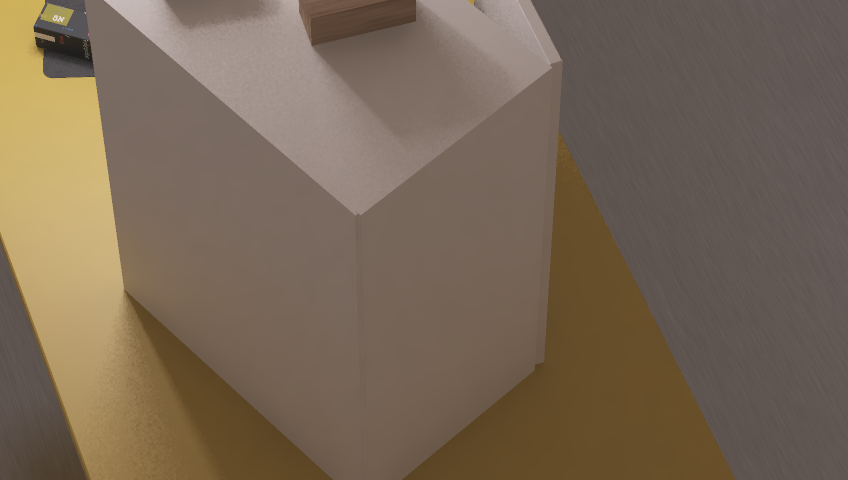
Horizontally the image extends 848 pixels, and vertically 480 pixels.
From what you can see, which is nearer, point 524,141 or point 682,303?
point 524,141

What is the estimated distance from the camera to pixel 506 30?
125.76 inches

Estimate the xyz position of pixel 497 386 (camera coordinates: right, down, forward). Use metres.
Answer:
(0.083, 0.165, 3.474)

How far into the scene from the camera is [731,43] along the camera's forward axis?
475.8cm

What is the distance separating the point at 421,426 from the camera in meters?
3.39

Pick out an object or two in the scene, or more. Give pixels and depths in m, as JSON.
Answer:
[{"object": "box", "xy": [63, 31], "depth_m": 3.756}]

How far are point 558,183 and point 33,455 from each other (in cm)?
103.0

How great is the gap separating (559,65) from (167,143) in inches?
17.04

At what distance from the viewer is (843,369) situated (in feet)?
14.48

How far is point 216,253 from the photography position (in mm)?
3299

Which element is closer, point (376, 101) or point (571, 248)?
point (376, 101)

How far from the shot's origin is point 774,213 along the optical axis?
4.57 metres

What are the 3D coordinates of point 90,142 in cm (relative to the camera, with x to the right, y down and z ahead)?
(-40.1, -11.7, 371.0)

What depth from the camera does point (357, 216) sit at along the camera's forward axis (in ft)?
9.74

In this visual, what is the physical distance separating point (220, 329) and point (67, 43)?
1.720 ft

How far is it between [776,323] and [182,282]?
4.242 ft

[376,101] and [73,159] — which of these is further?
[73,159]

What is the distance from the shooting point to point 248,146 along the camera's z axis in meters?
3.06
